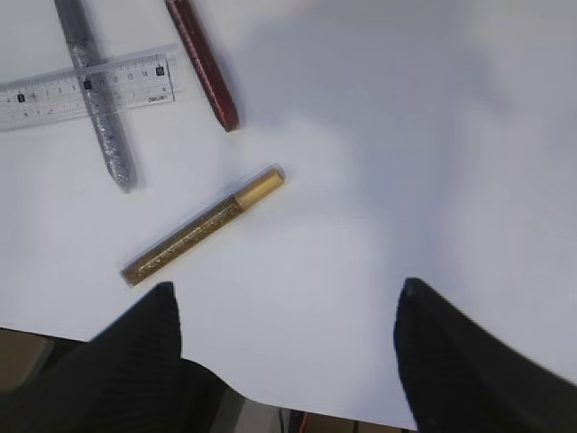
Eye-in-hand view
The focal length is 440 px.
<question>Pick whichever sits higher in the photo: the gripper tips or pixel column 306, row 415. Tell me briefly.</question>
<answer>In the photo, the gripper tips appear higher than pixel column 306, row 415.</answer>
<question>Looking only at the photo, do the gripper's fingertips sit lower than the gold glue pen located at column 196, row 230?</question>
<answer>Yes.</answer>
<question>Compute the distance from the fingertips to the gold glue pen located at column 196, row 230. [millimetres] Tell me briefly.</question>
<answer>The gap is 180 millimetres.</answer>
